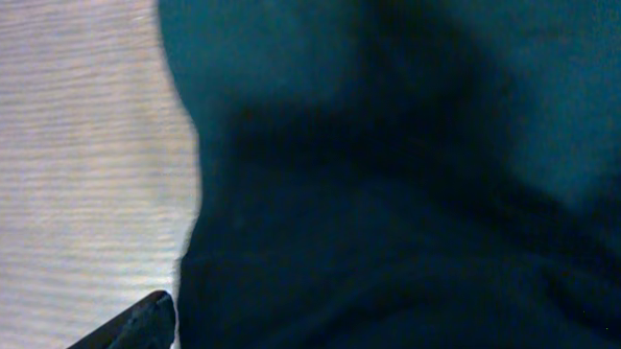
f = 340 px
What distance is the navy garment near (406, 241) from the robot's fingertips? [cm]
Answer:
~5.7 cm
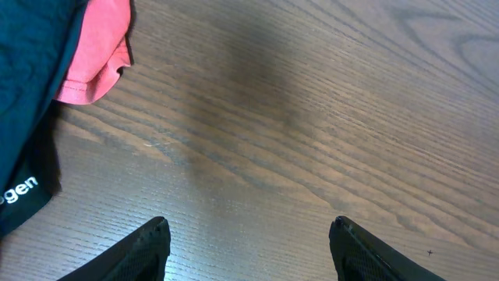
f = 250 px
What distance is the dark garment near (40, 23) from the robot's fingertips? [cm]
Answer:
~20.0 cm
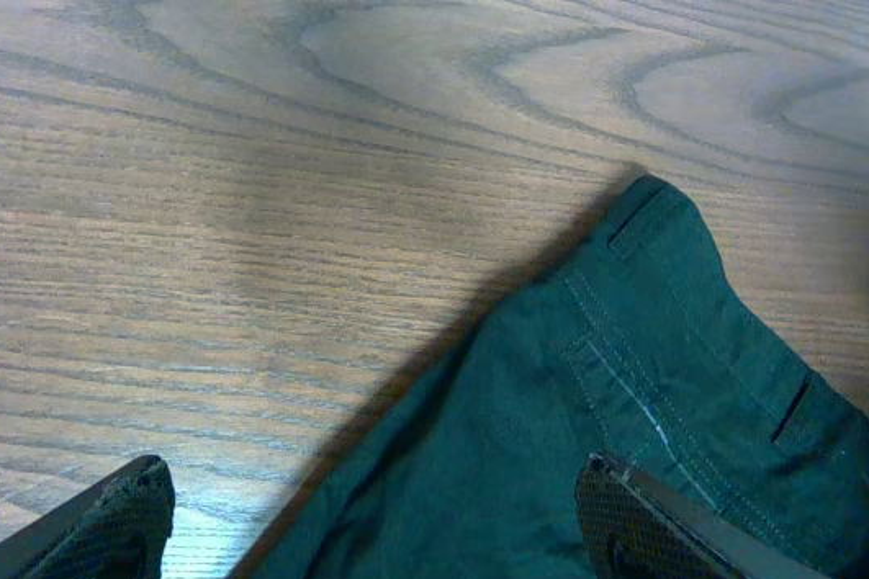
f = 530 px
What distance is the dark garment near (622, 360) from the robot's fingertips? [cm]
Answer:
~23.3 cm
